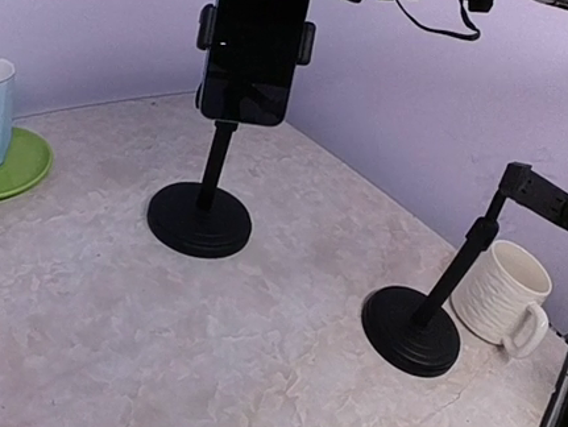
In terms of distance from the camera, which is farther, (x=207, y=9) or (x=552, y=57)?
(x=552, y=57)

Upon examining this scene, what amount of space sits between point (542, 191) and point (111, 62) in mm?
600

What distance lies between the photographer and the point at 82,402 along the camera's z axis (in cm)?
28.8

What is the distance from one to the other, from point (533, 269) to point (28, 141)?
2.037 ft

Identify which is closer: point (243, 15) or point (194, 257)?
point (243, 15)

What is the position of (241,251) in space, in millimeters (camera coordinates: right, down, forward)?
(-44, 39, 480)

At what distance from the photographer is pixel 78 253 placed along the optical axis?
40.1cm

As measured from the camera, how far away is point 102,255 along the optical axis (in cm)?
41.0

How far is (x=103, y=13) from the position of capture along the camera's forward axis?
0.59 metres

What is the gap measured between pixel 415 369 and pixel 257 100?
0.928 feet

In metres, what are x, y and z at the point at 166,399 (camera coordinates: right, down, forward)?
(-0.086, 0.136, 0.316)

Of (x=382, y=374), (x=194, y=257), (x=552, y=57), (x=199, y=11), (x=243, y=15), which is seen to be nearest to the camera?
(x=243, y=15)

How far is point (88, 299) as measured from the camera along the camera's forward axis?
0.36 m

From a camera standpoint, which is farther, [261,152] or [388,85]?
[388,85]

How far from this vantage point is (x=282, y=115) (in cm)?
37.7

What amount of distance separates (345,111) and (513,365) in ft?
1.66

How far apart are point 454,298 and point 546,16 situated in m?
0.41

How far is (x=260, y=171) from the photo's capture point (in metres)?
0.63

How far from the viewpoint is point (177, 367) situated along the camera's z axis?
0.34 metres

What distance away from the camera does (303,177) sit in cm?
65.3

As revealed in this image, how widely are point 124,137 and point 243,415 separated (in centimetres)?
40.8

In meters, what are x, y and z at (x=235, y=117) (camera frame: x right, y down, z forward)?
(-0.039, -0.077, 0.370)

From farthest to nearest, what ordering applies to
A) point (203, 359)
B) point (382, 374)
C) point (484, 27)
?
point (484, 27)
point (382, 374)
point (203, 359)
